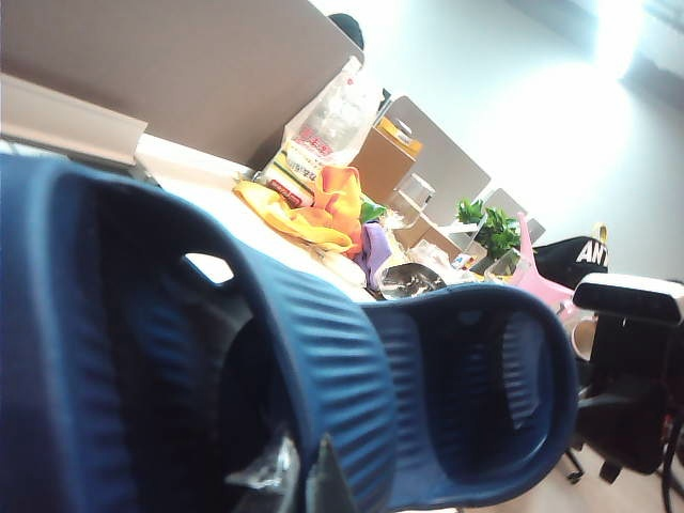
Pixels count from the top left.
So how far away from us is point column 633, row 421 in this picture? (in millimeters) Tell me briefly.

Around 323 millimeters.

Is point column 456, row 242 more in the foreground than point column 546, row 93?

Yes.

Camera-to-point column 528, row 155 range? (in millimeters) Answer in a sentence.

That's 3695 millimeters.

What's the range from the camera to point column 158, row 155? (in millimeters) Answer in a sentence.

Point column 158, row 155 sits about 801 millimeters away.

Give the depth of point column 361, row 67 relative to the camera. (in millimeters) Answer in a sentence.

It's roughly 998 millimeters from the lens.

